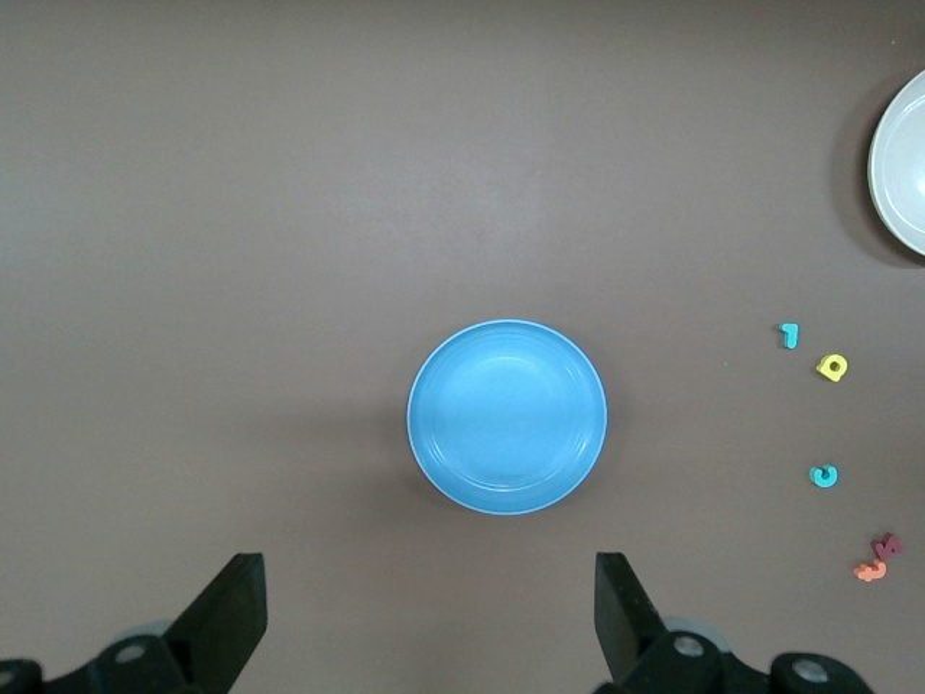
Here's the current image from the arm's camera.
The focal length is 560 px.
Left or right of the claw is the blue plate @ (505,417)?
Right, that's it.
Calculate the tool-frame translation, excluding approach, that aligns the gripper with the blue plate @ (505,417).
It's 4.8 cm to the right and 3.8 cm down.
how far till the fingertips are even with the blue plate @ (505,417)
About 40.5 cm, forward only.
